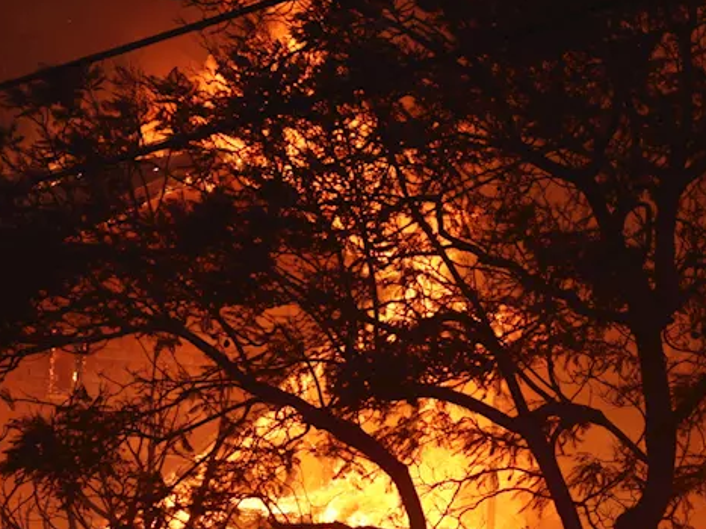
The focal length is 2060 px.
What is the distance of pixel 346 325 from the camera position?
14.7 m

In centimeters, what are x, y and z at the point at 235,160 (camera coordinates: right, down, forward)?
(-90, -79, 1596)

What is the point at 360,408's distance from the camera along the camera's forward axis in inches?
584

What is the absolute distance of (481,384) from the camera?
49.7 feet

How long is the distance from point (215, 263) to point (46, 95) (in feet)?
6.19

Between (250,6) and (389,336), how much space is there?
2508 mm

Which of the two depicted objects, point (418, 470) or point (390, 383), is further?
point (418, 470)

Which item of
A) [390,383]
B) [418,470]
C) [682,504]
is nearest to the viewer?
[390,383]

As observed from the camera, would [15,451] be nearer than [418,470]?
Yes

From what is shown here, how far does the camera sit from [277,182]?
47.1 feet

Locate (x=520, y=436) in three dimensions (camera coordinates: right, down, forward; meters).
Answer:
(1.26, 1.29, 15.40)

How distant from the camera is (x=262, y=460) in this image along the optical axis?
15.8 m

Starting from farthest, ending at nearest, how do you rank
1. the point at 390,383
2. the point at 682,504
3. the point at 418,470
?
1. the point at 418,470
2. the point at 682,504
3. the point at 390,383

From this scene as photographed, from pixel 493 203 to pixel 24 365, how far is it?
17229mm

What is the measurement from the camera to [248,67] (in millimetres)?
14795

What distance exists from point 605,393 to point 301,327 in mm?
2784

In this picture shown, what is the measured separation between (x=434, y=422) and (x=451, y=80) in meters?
3.22

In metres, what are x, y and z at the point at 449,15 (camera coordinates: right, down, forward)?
(0.68, -1.74, 14.61)

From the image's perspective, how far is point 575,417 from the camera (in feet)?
48.7

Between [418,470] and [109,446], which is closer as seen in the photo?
[109,446]

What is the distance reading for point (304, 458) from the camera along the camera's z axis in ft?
112

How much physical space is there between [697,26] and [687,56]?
0.38 m

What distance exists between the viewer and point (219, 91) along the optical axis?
15404 millimetres
